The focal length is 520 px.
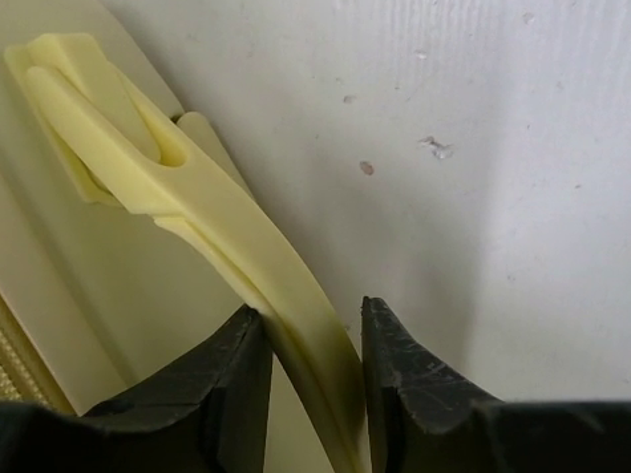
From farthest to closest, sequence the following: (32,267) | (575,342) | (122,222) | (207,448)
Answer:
(575,342), (122,222), (32,267), (207,448)

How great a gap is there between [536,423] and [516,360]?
0.163 m

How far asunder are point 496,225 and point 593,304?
0.039m

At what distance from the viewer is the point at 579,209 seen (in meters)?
0.152

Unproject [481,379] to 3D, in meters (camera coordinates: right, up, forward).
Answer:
(0.063, -0.054, 0.192)

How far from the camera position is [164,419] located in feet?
0.214

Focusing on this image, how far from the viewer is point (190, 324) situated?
14.3 centimetres

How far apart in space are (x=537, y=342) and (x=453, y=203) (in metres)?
0.056

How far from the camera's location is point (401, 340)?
10.4cm

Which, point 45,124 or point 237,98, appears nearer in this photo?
point 45,124

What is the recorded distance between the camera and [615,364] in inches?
6.40

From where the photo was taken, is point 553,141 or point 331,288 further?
point 331,288

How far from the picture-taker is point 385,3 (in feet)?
0.527

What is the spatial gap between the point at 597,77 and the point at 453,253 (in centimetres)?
7.0

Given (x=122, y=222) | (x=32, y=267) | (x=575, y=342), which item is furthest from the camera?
(x=575, y=342)

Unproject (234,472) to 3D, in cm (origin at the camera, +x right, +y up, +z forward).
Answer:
(-1.3, -3.8, 8.3)

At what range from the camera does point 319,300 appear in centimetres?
13.3

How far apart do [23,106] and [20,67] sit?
1.1cm

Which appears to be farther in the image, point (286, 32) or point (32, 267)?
point (286, 32)

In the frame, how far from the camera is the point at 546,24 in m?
0.139

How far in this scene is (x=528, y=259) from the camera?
0.166m

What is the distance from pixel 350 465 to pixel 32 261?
9.2 centimetres

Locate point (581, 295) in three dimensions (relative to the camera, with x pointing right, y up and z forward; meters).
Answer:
(0.085, -0.019, 0.161)
